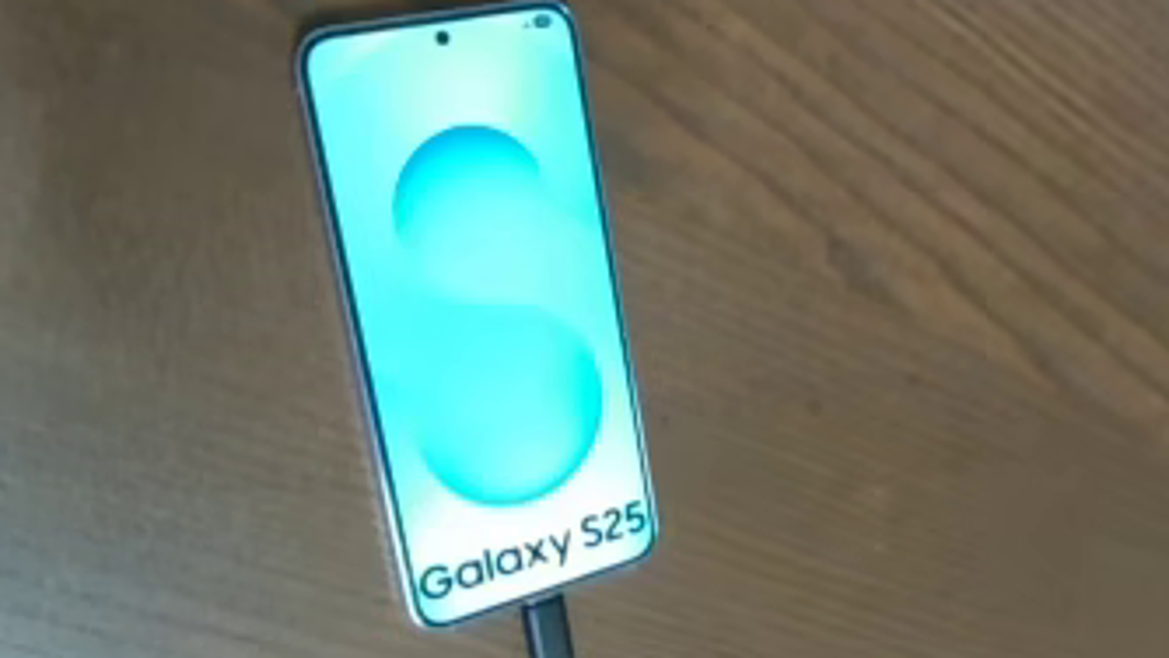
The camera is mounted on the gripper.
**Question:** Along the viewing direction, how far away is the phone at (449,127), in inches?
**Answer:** Approx. 10.5 inches.

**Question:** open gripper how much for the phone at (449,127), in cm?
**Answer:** Approx. 6.8 centimeters.

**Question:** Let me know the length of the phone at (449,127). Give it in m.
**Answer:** Approx. 0.143 meters.

